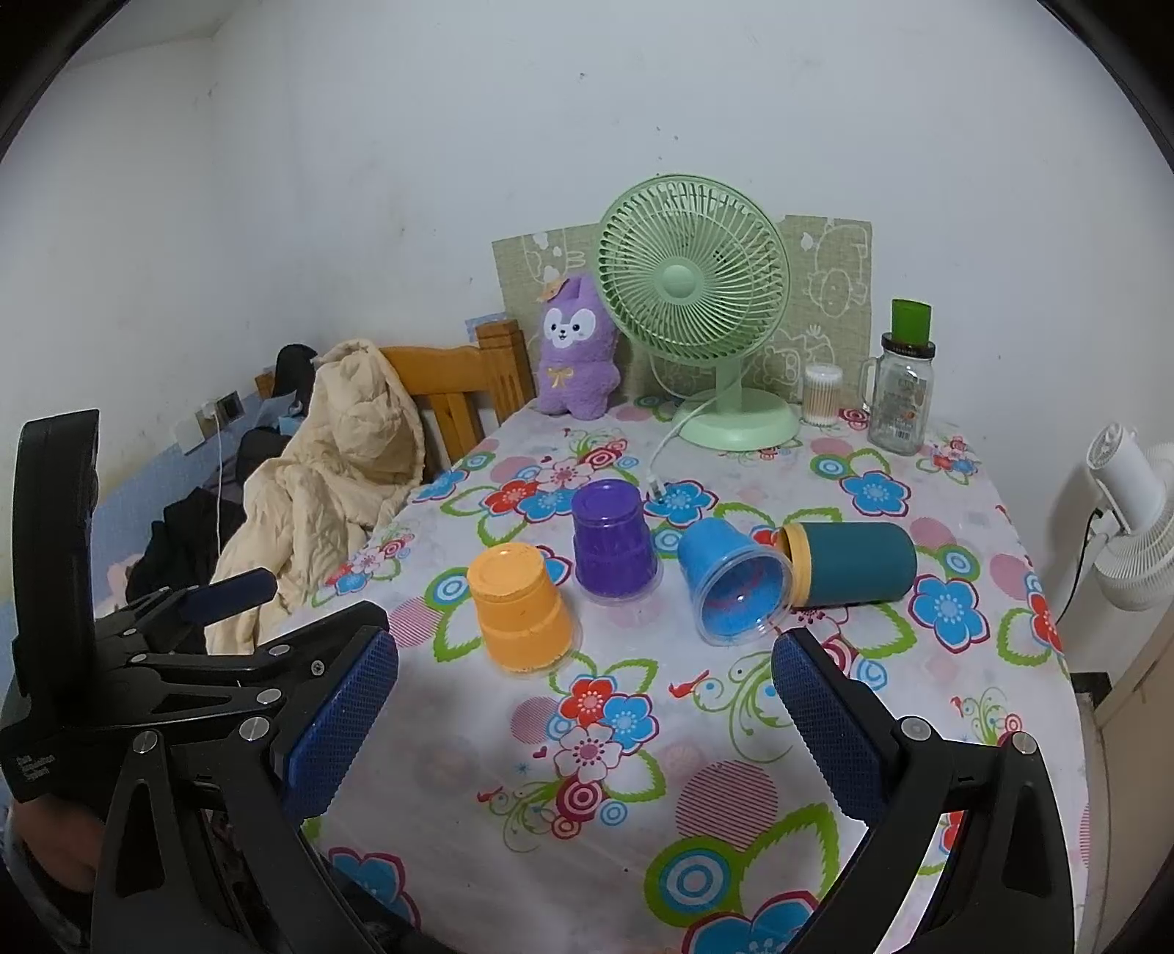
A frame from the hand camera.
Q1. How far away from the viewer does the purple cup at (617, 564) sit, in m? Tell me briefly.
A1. Close to 0.337 m.

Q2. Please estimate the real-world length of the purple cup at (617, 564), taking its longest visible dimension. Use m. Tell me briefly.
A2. 0.093 m, roughly.

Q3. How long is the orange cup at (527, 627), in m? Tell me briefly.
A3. Roughly 0.091 m at its longest.

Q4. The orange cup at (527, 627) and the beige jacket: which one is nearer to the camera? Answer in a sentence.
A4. The nearer one is the orange cup.

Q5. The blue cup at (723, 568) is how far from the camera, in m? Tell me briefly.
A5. Somewhere near 0.269 m.

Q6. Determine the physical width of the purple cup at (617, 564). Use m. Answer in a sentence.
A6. I'd say 0.058 m.

